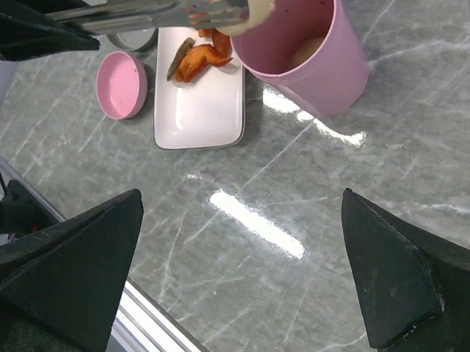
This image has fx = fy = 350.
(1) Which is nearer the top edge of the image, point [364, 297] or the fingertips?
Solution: The fingertips are closer to the top edge than point [364, 297].
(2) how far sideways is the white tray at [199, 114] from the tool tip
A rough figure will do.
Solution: Maybe 76mm left.
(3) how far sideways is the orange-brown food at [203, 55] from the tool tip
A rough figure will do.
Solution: Maybe 68mm left.
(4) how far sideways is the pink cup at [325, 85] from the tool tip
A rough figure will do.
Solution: Maybe 77mm right.
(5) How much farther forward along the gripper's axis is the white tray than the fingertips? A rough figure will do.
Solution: About 296mm along the axis.
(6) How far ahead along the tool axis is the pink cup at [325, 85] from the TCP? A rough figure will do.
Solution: Estimated 194mm.
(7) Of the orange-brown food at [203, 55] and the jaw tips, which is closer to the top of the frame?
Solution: The orange-brown food at [203, 55] is closer to the top edge than the jaw tips.
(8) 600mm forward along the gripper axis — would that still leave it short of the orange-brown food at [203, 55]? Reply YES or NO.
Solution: NO
